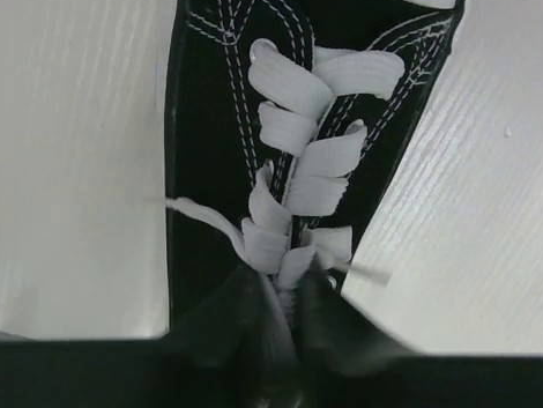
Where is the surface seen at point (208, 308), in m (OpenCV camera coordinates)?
(-0.013, 0.022, 0.096)

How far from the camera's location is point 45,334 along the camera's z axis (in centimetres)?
21.0

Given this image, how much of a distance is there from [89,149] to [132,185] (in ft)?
0.07

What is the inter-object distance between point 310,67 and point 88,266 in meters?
0.13

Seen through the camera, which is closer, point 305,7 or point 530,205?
point 305,7

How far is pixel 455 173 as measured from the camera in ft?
0.60

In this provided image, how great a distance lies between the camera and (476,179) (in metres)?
0.18

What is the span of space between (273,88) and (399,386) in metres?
0.09

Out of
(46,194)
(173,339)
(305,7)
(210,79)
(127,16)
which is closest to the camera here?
(173,339)

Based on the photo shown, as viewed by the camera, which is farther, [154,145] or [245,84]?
[154,145]

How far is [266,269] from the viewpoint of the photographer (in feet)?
0.39

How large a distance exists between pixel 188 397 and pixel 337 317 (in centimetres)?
4.8

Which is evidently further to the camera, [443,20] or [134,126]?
[134,126]

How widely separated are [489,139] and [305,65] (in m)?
0.10

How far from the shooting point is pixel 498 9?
6.19 inches

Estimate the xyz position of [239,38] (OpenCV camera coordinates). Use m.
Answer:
(-0.009, -0.046, 0.125)

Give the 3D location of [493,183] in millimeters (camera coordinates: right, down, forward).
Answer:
(92, -9, 184)

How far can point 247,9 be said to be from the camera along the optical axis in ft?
0.39

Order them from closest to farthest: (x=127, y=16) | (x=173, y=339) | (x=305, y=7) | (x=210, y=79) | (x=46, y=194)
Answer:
(x=173, y=339), (x=305, y=7), (x=210, y=79), (x=127, y=16), (x=46, y=194)

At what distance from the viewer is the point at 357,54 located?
0.11m

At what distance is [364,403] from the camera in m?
0.04

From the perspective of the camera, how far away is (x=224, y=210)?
6.24 inches

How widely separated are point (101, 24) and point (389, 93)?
4.09 inches
